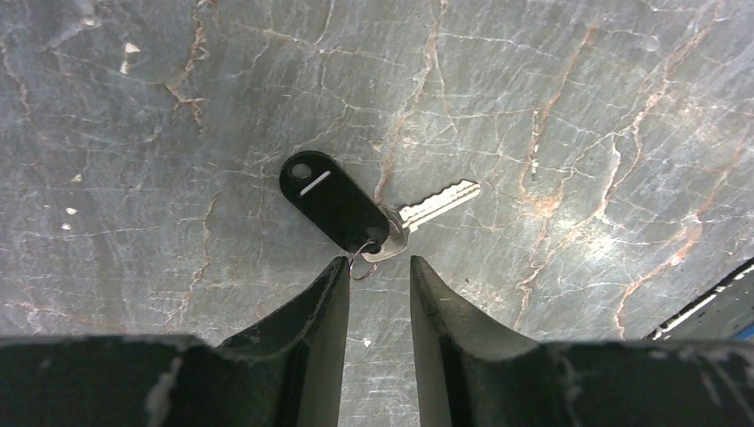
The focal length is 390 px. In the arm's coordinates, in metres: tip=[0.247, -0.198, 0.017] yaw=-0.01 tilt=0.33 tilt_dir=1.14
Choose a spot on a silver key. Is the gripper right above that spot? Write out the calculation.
Silver key: at (436, 203)
Spot straight below the gripper: (376, 255)
Gap right in the picture ~ 0.024 m
Gap up in the picture ~ 0.020 m
Picture right, in the arm's axes = (cos(yaw), sin(yaw)) = (cos(-0.01), sin(-0.01)) = (1.000, -0.010)
Picture up, in the arm's axes = (-sin(yaw), cos(yaw)) = (0.010, 1.000)
Move = gap right * picture right + gap up * picture up = 0.024 * (1.000, -0.010) + 0.020 * (0.010, 1.000) = (0.024, 0.020) m
Target = tip + move = (0.247, -0.198) + (0.024, 0.020) = (0.271, -0.178) m
Length of the move = sqrt(0.024**2 + 0.020**2) = 0.031 m
Lined up (within 0.02 m)? 0.031 >= 0.02, so no
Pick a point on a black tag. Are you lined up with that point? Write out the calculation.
Black tag: at (333, 203)
Spot straight below the gripper: (376, 255)
Gap right in the picture ~ -0.015 m
Gap up in the picture ~ 0.027 m
Picture right, in the arm's axes = (cos(yaw), sin(yaw)) = (cos(-0.01), sin(-0.01)) = (1.000, -0.010)
Picture up, in the arm's axes = (-sin(yaw), cos(yaw)) = (0.010, 1.000)
Move = gap right * picture right + gap up * picture up = -0.015 * (1.000, -0.010) + 0.027 * (0.010, 1.000) = (-0.015, 0.027) m
Target = tip + move = (0.247, -0.198) + (-0.015, 0.027) = (0.232, -0.171) m
Length of the move = sqrt((-0.015)**2 + 0.027**2) = 0.031 m
Lined up (within 0.02 m)? 0.031 >= 0.02, so no
